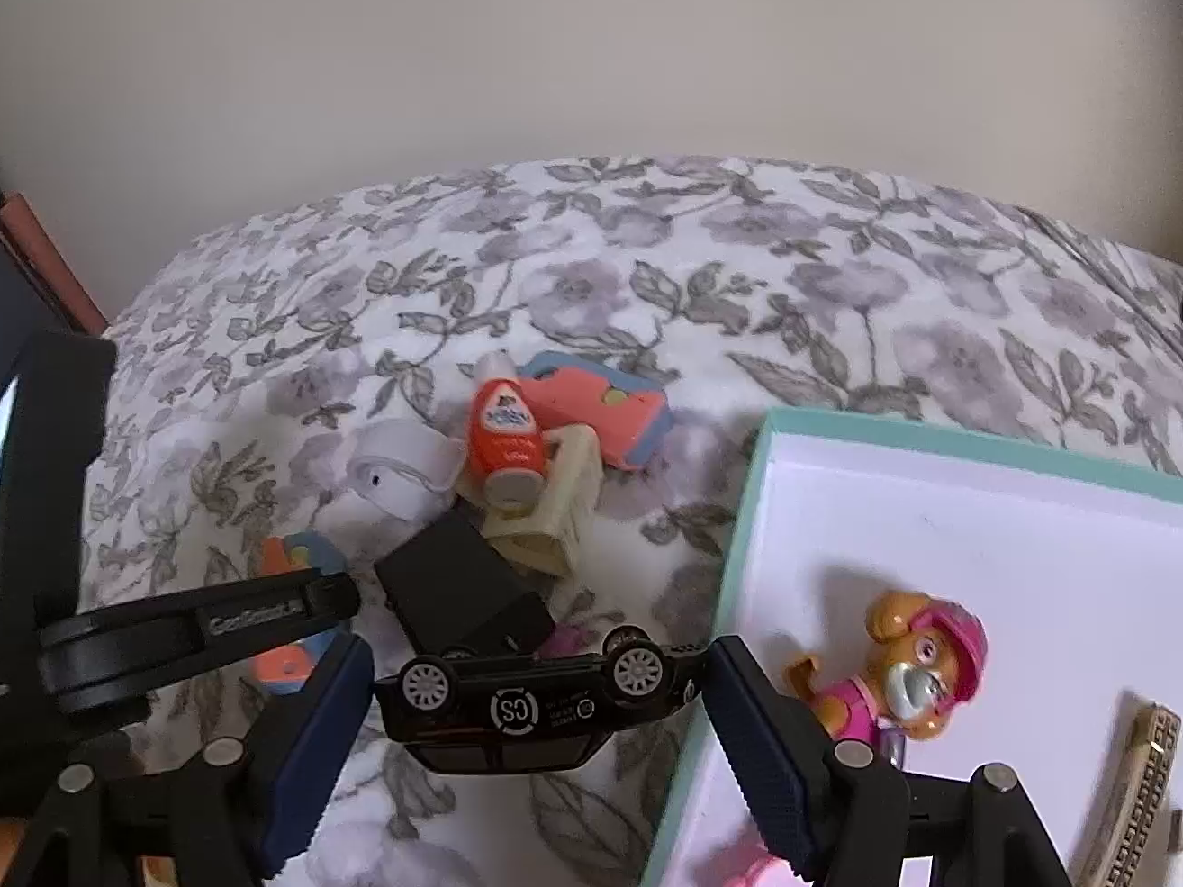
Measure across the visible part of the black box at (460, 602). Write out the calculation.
Physical size ≈ 3.9 cm
Opposite edges: (410, 637), (512, 566)
Size in pixels = √((512 - 410)² + (637 - 566)²) = 124 px
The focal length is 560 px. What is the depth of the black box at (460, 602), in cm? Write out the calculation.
Distance from the camera = focal length × physical size / size in pixels = 560 × 3.9 / 124 = 17.6 cm
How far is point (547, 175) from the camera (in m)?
0.408
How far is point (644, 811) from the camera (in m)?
0.152
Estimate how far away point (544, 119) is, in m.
0.404
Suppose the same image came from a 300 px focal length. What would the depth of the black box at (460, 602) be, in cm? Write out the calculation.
Distance from the camera = focal length × physical size / size in pixels = 300 × 3.9 / 124 = 9.4 cm
